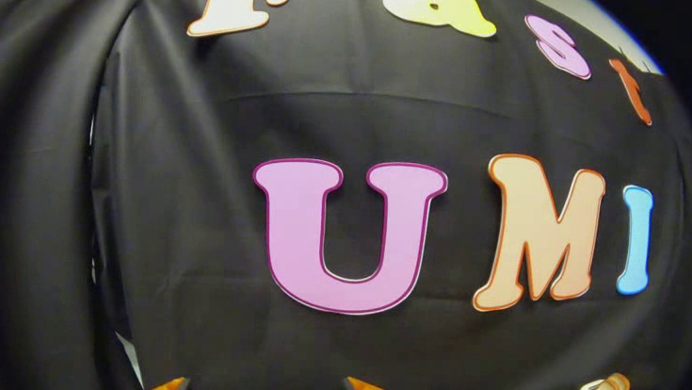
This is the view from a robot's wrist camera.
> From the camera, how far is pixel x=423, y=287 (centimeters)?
~46.0 centimeters
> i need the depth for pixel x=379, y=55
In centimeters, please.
~46.6 centimeters
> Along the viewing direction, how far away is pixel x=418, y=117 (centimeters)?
~45.6 centimeters
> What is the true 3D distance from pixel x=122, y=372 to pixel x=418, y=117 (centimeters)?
~71.8 centimeters
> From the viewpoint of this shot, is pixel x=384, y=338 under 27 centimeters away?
no
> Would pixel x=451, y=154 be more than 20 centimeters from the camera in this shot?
yes
